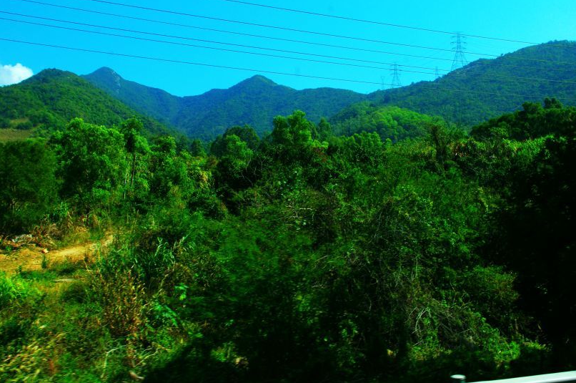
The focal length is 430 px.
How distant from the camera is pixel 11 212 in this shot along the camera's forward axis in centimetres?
1480

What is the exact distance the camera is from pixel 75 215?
658 inches

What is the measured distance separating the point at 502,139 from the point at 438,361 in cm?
2123

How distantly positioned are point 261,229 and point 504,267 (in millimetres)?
3727

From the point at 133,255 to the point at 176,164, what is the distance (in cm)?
1475

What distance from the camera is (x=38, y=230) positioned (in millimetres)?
15241

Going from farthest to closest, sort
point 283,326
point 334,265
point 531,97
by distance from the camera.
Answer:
point 531,97 > point 334,265 > point 283,326

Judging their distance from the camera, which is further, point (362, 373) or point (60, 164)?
point (60, 164)

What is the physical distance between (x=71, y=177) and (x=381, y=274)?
59.7 ft

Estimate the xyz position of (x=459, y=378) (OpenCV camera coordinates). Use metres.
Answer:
(1.18, 1.28, 2.98)

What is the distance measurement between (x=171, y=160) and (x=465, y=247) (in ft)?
65.3

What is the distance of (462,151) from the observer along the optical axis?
850 inches

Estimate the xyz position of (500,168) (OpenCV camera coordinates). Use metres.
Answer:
(5.84, -0.63, 11.59)

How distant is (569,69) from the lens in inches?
2582

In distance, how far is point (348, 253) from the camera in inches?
286

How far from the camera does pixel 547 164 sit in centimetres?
529

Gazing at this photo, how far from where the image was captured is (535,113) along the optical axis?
48162 mm

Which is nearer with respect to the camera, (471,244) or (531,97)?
(471,244)

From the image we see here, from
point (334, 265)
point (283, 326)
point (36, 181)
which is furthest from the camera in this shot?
point (36, 181)

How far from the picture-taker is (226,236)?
8183 millimetres

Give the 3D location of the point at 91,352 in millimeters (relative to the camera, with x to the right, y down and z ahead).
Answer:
(-2683, 2194, 6004)

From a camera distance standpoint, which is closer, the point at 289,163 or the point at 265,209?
the point at 265,209

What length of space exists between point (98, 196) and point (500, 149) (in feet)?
62.7
